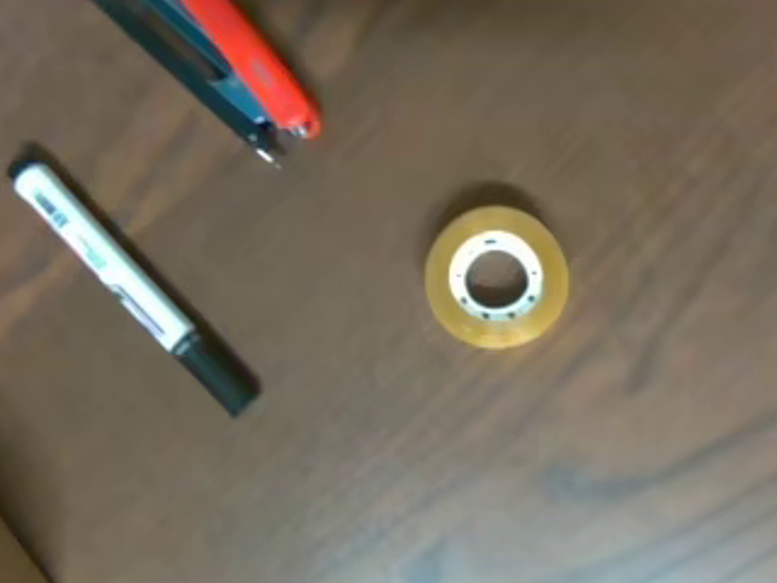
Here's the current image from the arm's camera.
width (the tape roll) (cm):
5.5
range to the tape roll (cm):
30.6
